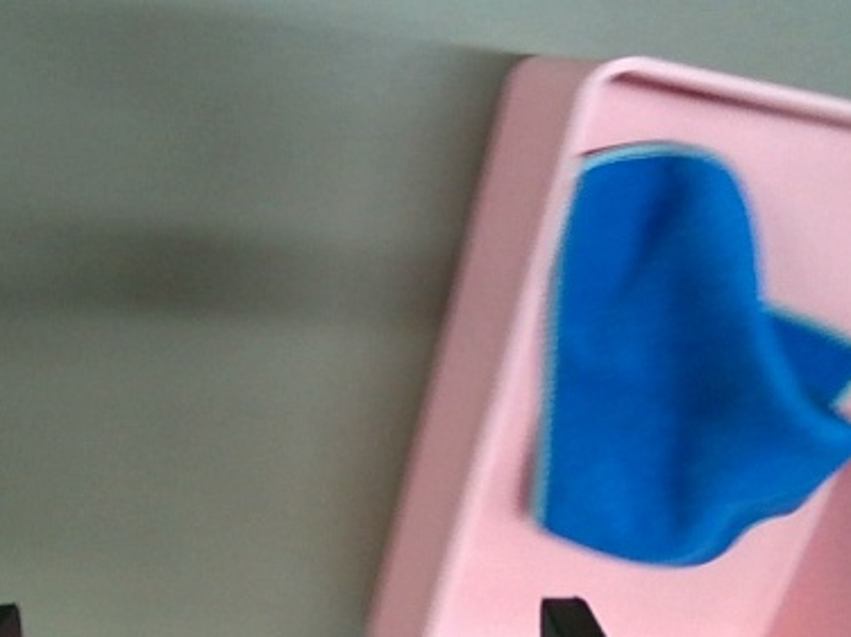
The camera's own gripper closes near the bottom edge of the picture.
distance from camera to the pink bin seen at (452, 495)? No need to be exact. approximately 34 centimeters
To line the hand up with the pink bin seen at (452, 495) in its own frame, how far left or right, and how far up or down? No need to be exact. right 5 centimeters, down 4 centimeters
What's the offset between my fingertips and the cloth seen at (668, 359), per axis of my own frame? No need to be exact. right 16 centimeters, up 0 centimeters, forward 23 centimeters
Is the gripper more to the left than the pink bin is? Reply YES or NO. YES
